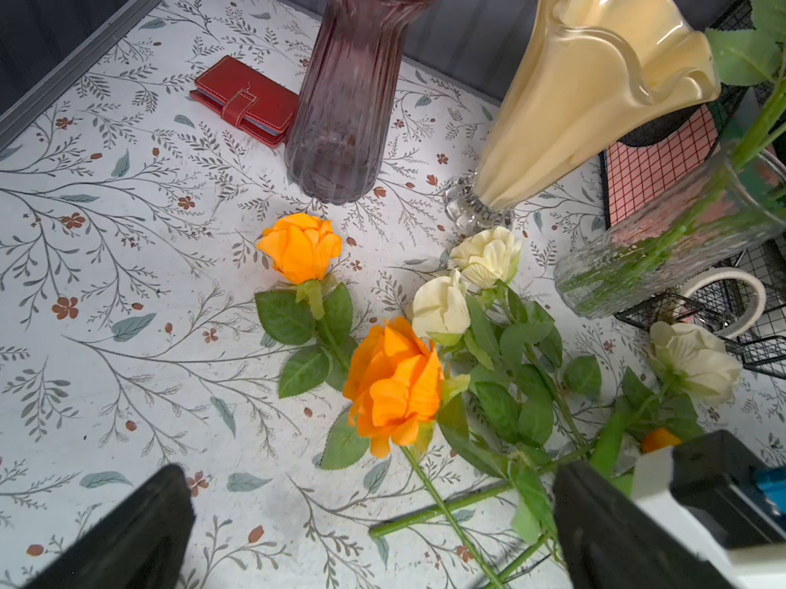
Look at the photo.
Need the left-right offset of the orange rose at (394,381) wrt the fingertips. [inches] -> right: 0.6 in
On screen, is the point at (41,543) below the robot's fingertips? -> yes
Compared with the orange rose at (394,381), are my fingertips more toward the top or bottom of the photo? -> bottom
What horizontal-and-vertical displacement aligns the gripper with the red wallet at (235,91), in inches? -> left: 5.6 in, up: 2.4 in
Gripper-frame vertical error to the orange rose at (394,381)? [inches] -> down: 2.9 in
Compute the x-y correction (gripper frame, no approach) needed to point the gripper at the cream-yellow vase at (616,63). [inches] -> right: 6.4 in, up: 3.4 in
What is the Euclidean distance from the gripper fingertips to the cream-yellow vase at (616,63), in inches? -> 11.1 in
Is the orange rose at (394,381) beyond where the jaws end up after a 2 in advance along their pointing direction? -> yes
